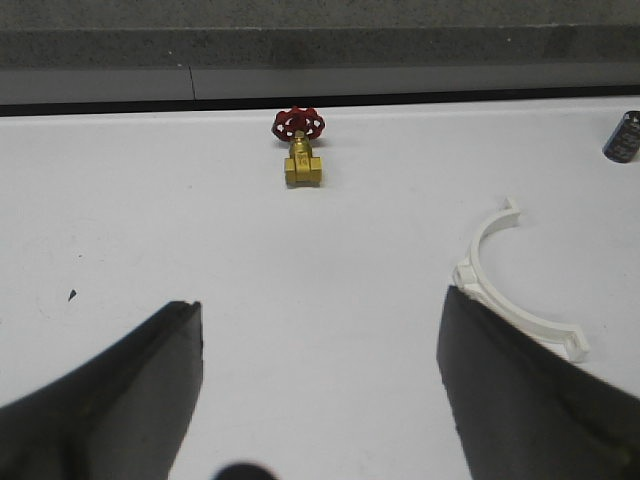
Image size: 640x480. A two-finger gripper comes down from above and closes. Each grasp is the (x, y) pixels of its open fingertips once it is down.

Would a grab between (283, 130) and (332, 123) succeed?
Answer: No

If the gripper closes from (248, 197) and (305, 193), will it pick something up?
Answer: No

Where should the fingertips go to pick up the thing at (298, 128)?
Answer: [[277, 152], [321, 148]]

